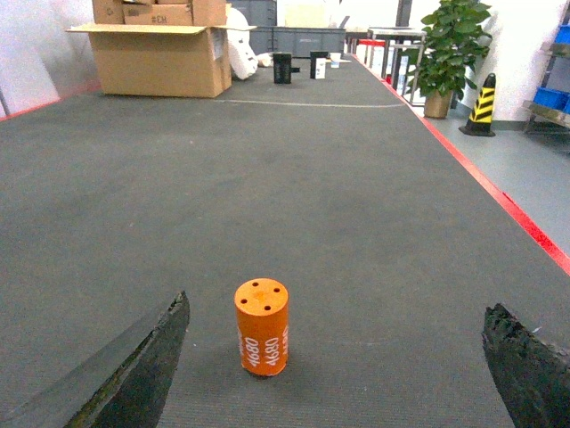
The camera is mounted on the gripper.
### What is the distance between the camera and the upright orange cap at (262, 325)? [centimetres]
28.9 centimetres.

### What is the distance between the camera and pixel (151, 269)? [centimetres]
45.9 centimetres.

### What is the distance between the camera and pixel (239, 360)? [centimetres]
33.9 centimetres.

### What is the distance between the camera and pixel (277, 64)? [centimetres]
170.1 centimetres.

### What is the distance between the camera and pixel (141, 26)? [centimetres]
128.7 centimetres.

